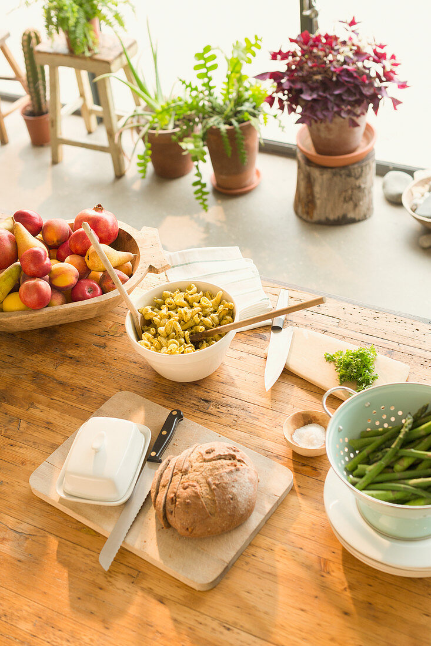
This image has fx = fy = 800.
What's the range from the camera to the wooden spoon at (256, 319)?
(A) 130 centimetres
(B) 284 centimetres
(A) 130 centimetres
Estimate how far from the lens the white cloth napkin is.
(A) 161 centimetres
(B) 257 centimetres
(A) 161 centimetres
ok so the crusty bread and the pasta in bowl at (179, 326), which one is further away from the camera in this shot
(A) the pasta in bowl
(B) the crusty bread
(A) the pasta in bowl
